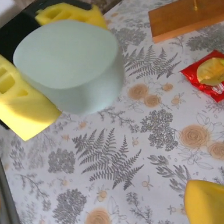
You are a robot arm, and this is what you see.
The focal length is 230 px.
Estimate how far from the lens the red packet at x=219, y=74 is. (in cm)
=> 39
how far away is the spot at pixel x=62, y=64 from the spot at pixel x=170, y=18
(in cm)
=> 51
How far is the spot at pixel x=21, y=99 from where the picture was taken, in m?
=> 0.10
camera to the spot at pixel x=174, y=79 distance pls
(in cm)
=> 45
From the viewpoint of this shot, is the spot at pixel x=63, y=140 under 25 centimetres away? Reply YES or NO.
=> NO
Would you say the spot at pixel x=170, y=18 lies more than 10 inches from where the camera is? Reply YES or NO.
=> YES
